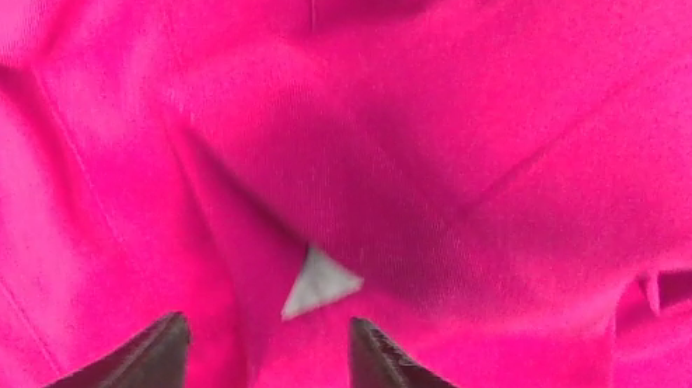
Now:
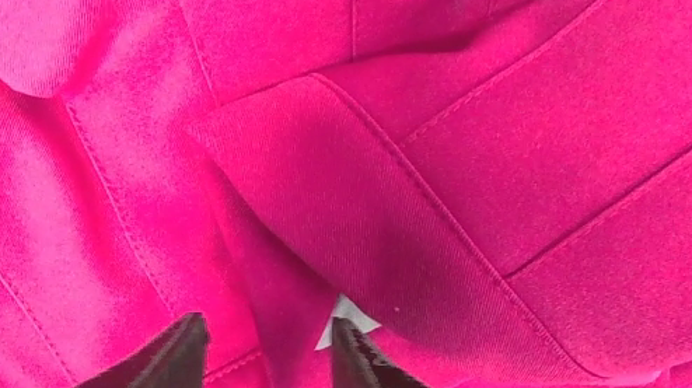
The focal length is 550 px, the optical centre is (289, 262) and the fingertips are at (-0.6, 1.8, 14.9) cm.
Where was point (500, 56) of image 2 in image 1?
[451, 21]
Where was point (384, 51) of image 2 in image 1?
[342, 18]
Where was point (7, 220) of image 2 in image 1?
out of view
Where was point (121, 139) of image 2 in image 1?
[91, 105]
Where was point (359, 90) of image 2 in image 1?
[323, 56]
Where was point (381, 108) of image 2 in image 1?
[344, 70]
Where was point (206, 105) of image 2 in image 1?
[175, 72]
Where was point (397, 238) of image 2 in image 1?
[361, 187]
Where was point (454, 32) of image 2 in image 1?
[407, 2]
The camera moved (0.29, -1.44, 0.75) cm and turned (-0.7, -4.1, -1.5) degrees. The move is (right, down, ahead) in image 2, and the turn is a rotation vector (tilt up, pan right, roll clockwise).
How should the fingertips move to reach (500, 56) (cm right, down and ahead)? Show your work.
Match in image 1: (451, 21)
Lens distortion: small
Corrected for the turn = (451, 21) rotated by (0.7, 4.1, 1.5) degrees = (502, 12)
Disparity in y = 12 − 56 = -44 px
Pixels from centre = 12 − 262 = -250 px
Depth = (focal length × move down − pixels from centre × move ahead) / disparity = (550 × (-1.44) − (-250) × 0.75) / (-44) = (-792 − (-187.5)) / (-44) = -604.5 / (-44) = 13.7 cm
Right of the camera = (x − centre x) × depth / focal length = (500 − 289) × 13.7 / 550 = 5.3 cm
Down from the camera = (y − centre y) × depth / focal length = (56 − 262) × 13.7 / 550 = -5.1 cm
Offset = (right, down, depth) − fingertips = (5.3, -5.1, 13.7) − (-0.6, 1.8, 14.9) = (5.9, -6.9, -1.2) cm
Between the fingers? no
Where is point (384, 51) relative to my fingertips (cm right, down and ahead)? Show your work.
Match in image 1: (342, 18)
Lens distortion: small
Corrected for the turn = (342, 18) rotated by (0.7, 4.1, 1.5) degrees = (389, 9)
Disparity in y = 9 − 51 = -42 px
Pixels from centre = 9 − 262 = -253 px
Depth = (focal length × move down − pixels from centre × move ahead) / disparity = (550 × (-1.44) − (-253) × 0.75) / (-42) = (-792 − (-189.75)) / (-42) = -602.25 / (-42) = 14.3 cm
Right of the camera = (x − centre x) × depth / focal length = (384 − 289) × 14.3 / 550 = 2.5 cm
Down from the camera = (y − centre y) × depth / focal length = (51 − 262) × 14.3 / 550 = -5.5 cm
Offset = (right, down, depth) − fingertips = (2.5, -5.5, 14.3) − (-0.6, 1.8, 14.9) = (3.1, -7.3, -0.6) cm
Between the fingers? no
